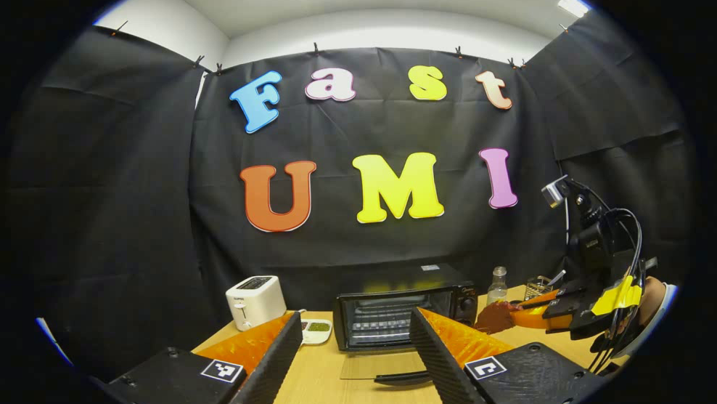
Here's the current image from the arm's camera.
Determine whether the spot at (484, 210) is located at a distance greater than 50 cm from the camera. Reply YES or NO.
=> YES.
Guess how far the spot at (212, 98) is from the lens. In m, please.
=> 0.79 m or so.
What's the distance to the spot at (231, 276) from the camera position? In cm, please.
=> The camera is 77 cm from the spot at (231, 276).
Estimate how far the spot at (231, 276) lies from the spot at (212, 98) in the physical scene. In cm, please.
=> Estimated: 88 cm.
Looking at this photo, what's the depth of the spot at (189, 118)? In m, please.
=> I'd say 0.70 m.
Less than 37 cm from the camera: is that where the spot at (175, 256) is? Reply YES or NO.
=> NO.
